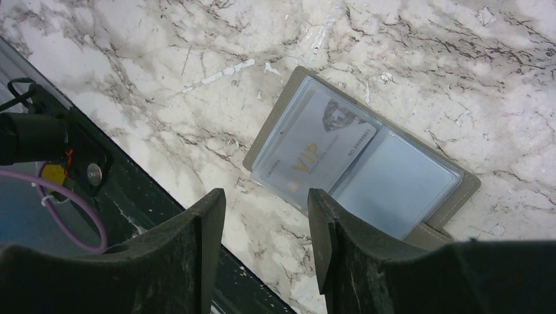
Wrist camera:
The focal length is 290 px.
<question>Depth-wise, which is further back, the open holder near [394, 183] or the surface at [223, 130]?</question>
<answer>surface at [223, 130]</answer>
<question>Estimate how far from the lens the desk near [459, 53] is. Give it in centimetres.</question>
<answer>19</answer>
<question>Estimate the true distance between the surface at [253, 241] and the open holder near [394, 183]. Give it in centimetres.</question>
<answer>15</answer>
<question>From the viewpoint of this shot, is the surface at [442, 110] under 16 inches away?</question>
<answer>Yes.</answer>
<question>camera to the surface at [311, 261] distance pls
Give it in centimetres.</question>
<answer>25</answer>
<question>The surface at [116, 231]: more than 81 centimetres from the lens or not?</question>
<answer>No.</answer>
